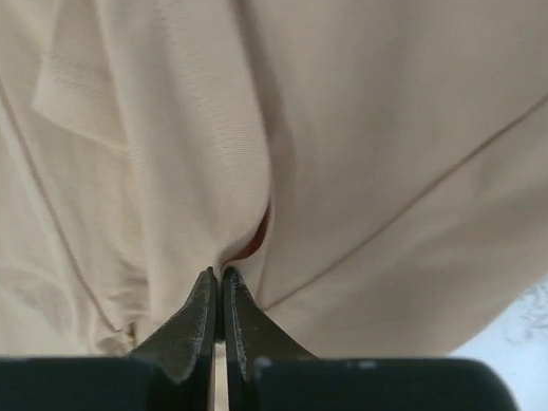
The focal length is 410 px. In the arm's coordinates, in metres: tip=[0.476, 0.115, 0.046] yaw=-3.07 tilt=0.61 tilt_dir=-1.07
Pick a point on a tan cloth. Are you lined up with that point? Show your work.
Tan cloth: at (136, 109)
Where the gripper would land if it went straight down: (229, 269)
Error right in the image: about -0.032 m
Error up in the image: about 0.059 m
Image right, in the arm's axes = (cos(yaw), sin(yaw)) = (cos(-3.07), sin(-3.07)) = (-0.997, -0.072)
Image up, in the arm's axes = (-sin(yaw), cos(yaw)) = (0.072, -0.997)
Move = error right * image right + error up * image up = -0.032 * (-0.997, -0.072) + 0.059 * (0.072, -0.997) = (0.036, -0.057) m
Target = tip + move = (0.476, 0.115) + (0.036, -0.057) = (0.512, 0.058) m
Distance to move = sqrt(0.036^2 + (-0.057)^2) = 0.067 m
Lined up (within 0.02 m)? 0.067 >= 0.02, so no
